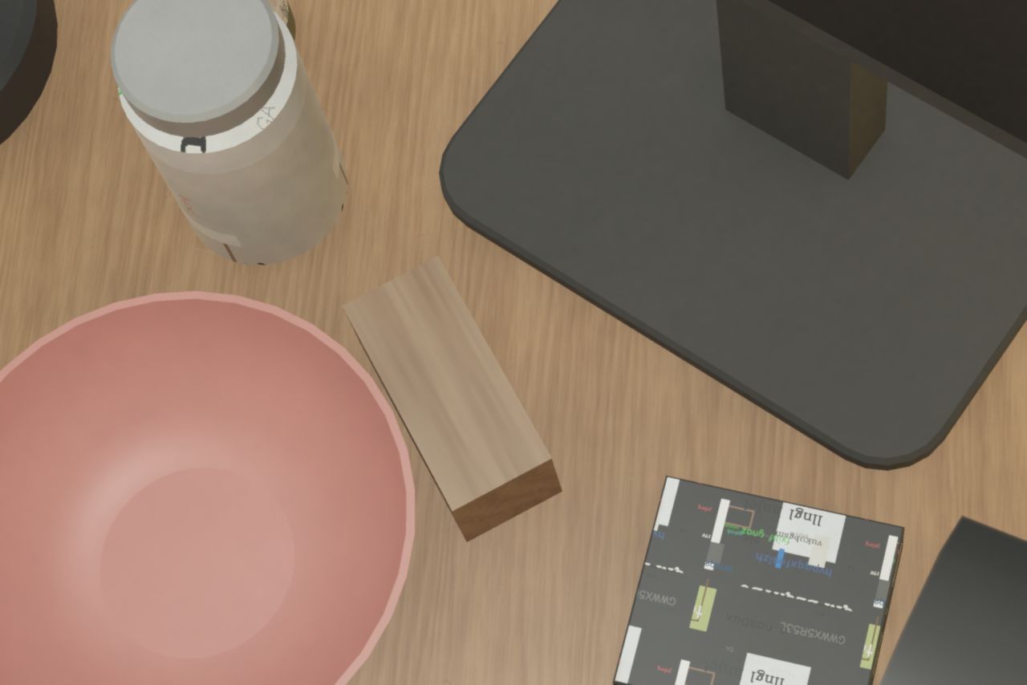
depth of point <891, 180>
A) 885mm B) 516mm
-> A
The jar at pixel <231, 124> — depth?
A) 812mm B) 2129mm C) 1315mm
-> A
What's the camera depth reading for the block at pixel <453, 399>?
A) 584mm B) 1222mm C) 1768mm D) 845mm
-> D
